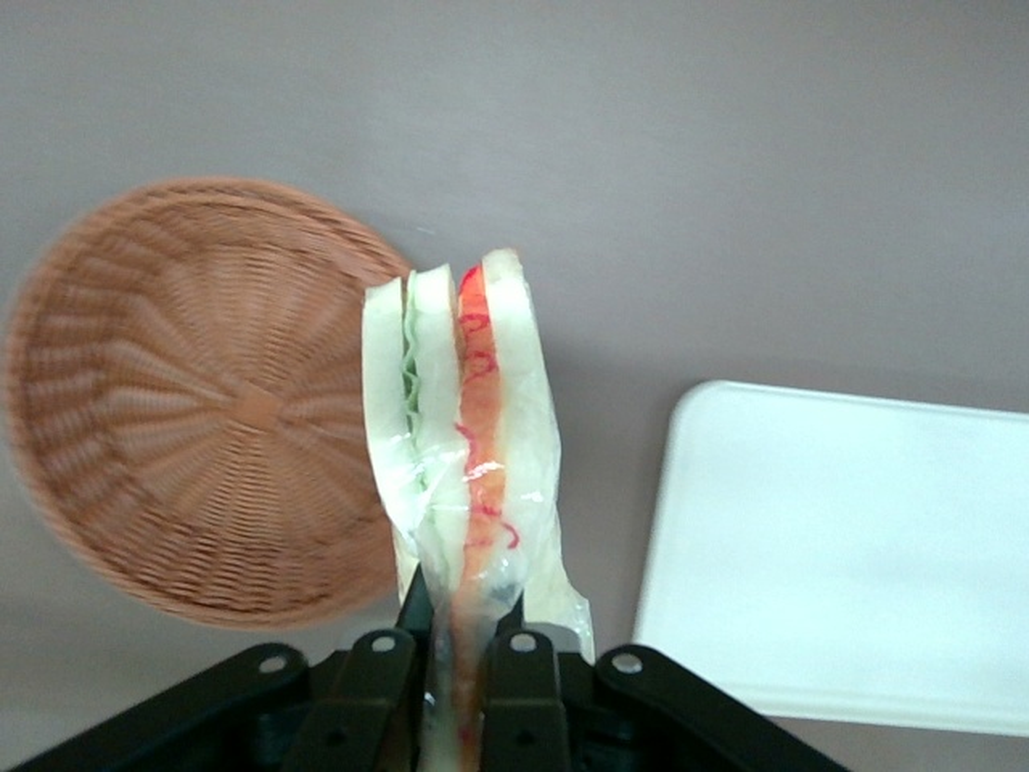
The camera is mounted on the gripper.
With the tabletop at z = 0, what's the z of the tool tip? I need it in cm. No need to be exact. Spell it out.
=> Twenty-nine centimetres
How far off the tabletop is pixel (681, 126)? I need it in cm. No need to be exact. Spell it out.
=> Zero centimetres
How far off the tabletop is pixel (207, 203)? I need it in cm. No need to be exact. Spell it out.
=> Five centimetres
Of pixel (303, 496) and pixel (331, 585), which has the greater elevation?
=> Pixel (331, 585)
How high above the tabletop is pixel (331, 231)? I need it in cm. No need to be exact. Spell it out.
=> Six centimetres
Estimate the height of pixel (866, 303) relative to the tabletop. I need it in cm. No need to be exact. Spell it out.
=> Zero centimetres
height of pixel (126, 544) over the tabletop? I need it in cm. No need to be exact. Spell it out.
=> Four centimetres
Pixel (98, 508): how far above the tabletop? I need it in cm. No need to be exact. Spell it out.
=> Three centimetres
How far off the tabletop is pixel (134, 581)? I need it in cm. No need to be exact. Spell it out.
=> Five centimetres
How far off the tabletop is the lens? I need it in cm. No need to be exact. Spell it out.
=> Forty-four centimetres
